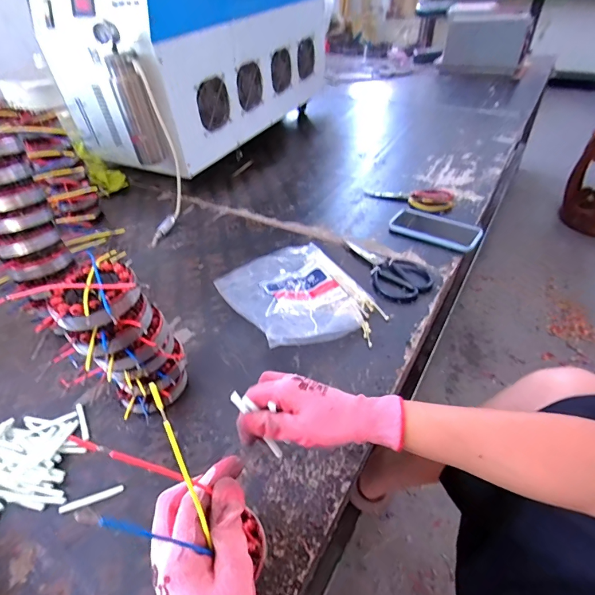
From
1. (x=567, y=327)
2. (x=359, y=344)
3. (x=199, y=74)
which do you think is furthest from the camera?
(x=567, y=327)

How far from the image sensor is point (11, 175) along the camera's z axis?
1.648ft

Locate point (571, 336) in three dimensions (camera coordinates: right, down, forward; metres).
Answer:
(0.874, 0.124, 1.206)

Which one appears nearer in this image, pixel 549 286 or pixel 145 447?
pixel 145 447

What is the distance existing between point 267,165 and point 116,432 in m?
0.835

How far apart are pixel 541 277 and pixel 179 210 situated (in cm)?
139.2

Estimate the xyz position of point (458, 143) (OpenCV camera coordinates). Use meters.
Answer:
(0.466, -0.446, 1.094)

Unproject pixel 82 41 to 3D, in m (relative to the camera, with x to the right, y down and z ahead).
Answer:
(-0.462, -0.549, 0.810)

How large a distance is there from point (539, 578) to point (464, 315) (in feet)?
3.205

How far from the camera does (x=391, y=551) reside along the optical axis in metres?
0.837

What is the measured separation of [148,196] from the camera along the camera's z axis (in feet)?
3.116

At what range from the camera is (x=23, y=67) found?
4.167 feet

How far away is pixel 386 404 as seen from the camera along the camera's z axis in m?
0.352

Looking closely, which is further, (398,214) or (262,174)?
(262,174)

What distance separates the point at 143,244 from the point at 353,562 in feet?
2.692

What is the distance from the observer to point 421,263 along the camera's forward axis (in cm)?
67.9

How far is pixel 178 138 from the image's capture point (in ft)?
2.808

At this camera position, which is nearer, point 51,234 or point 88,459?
point 88,459

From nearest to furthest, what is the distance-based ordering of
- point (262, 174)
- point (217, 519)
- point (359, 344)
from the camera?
point (217, 519), point (359, 344), point (262, 174)

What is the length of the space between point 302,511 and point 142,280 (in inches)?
19.92

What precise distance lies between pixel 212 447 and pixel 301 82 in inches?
46.24

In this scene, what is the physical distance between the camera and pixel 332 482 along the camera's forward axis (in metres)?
0.415

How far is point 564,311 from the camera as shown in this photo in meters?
1.287
